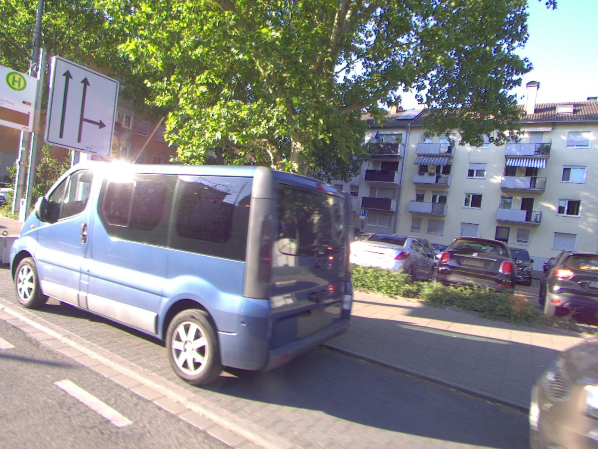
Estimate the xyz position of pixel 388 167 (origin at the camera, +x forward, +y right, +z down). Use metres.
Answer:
(43.85, 10.64, -6.52)

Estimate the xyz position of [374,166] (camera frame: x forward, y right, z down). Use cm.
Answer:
(4020, 819, -603)

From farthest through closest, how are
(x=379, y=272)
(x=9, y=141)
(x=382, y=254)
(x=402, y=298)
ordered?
(x=9, y=141), (x=382, y=254), (x=379, y=272), (x=402, y=298)

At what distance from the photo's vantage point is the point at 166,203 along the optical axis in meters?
3.77

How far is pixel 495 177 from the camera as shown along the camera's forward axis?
33.9m

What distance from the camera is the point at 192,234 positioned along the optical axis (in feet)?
12.2

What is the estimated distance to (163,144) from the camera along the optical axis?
3855 centimetres

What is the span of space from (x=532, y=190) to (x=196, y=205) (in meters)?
34.7

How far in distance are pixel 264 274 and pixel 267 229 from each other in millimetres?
360

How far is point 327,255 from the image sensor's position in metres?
3.65

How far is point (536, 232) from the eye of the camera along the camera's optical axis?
31.9 meters

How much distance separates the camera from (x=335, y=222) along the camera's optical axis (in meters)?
3.88

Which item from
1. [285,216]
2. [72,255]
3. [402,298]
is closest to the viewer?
[285,216]

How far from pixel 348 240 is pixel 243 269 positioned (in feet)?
5.52

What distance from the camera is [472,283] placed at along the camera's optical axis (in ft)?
26.3

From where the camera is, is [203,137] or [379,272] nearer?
[379,272]

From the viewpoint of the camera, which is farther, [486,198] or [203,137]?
[486,198]

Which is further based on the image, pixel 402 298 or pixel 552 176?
pixel 552 176

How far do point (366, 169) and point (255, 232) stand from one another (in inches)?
1524

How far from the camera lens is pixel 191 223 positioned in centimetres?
371

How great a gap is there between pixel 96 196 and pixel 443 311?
6363 mm

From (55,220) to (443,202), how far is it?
4112 centimetres

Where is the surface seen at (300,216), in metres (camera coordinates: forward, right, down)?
(3.30, 0.02, -0.07)
